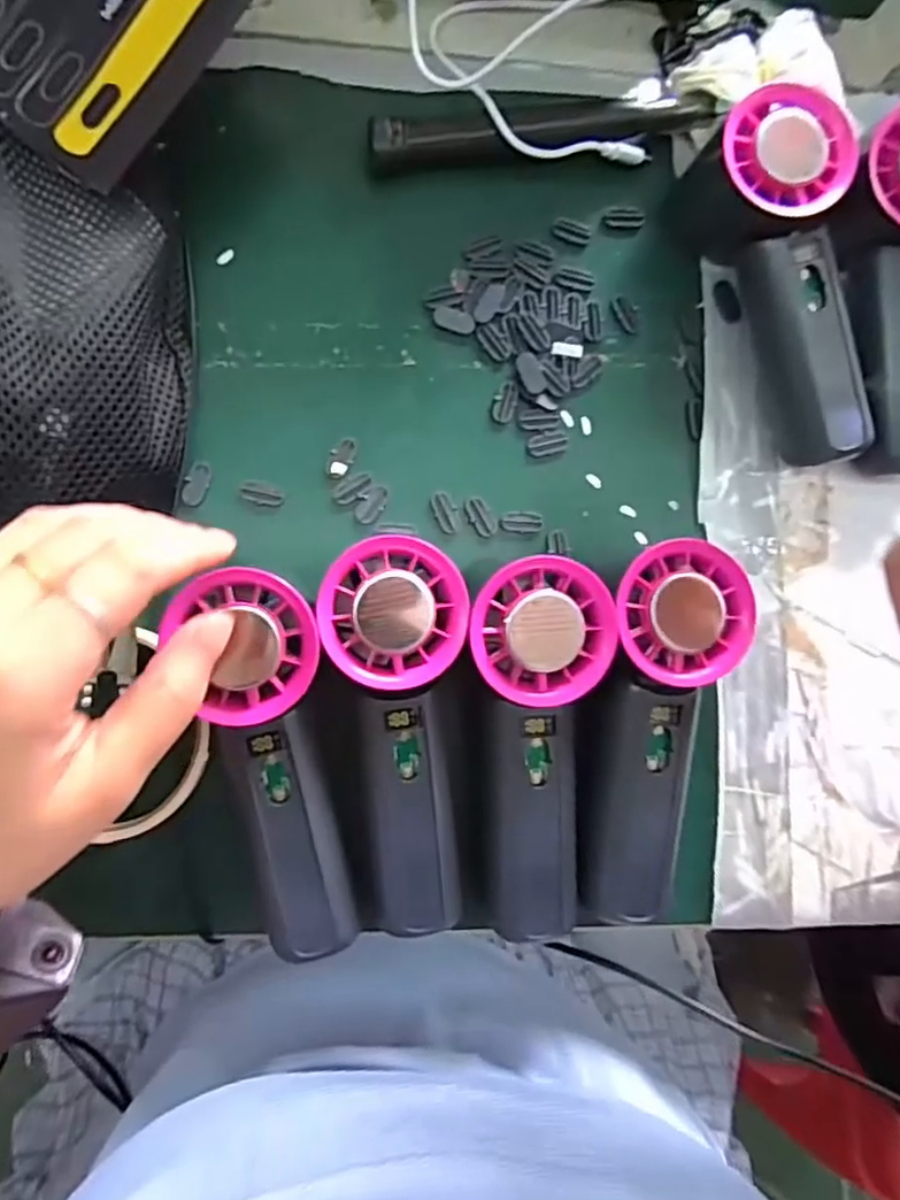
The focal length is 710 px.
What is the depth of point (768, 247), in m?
0.29
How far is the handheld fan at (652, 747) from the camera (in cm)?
30.0
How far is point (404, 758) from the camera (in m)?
0.27
